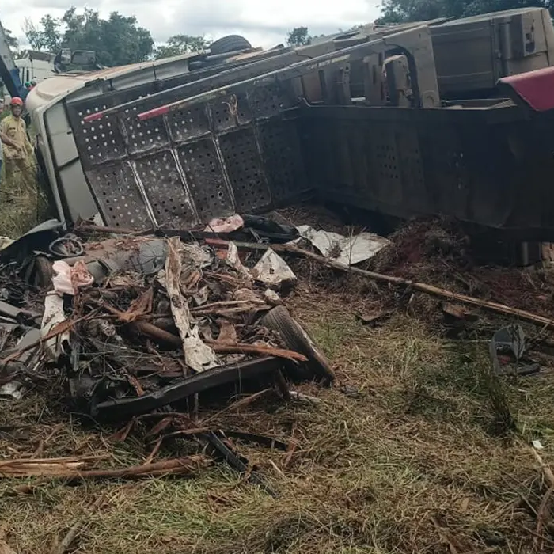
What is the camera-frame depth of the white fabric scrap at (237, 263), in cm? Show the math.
Edge pixels: (228, 242), (248, 280)
Physical span across the view ≈ 33.7 cm
Span in the image = sqrt((248 - 228)^2 + (280 - 242)^2) = 43 px
Focal length ≈ 770 px
Depth = focal length * physical span / span in the image = 770 * 33.7 / 43 = 603.5 cm
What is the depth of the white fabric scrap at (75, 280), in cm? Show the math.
Edge pixels: (51, 280), (94, 280)
Physical span across the view ≈ 30.1 cm
Span in the image = 94 - 51 = 43 px
Depth = focal length * physical span / span in the image = 770 * 30.1 / 43 = 539.0 cm
